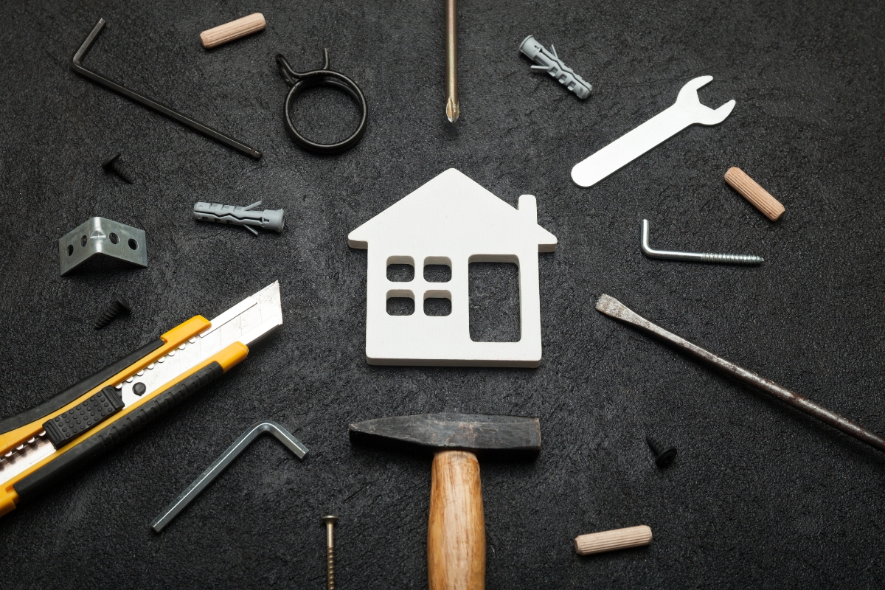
Which is closer: the black rubber grip near [114, 434], the white wrench near [651, 134]?
A: the white wrench B: the black rubber grip
=> B: the black rubber grip
Tell me the distance from the camera to the black hose clamp near [320, 80].
A: 11 cm B: 5 cm C: 45 cm D: 22 cm
=> C: 45 cm
How far back from the lens is the silver wood screw near [695, 255]?
A: 44 cm B: 20 cm
=> A: 44 cm
